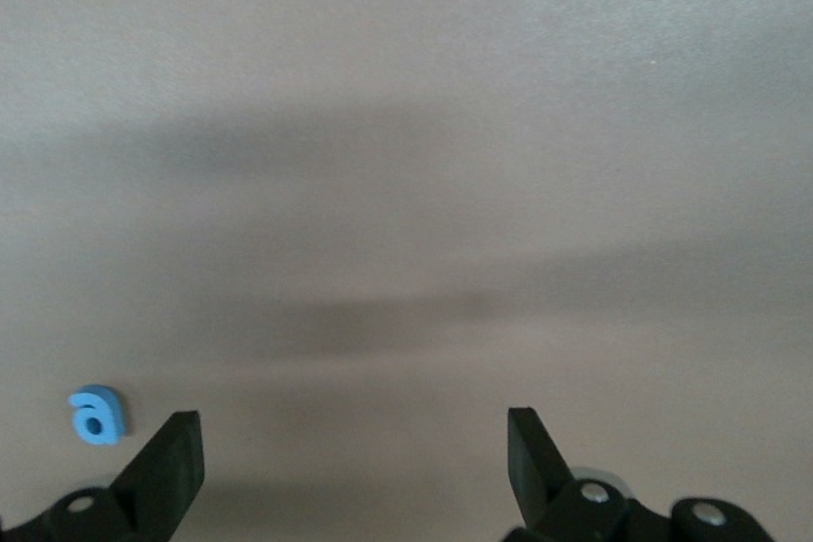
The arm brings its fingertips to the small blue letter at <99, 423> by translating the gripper 15.3 centimeters left, 6.6 centimeters down and 12.3 centimeters forward.
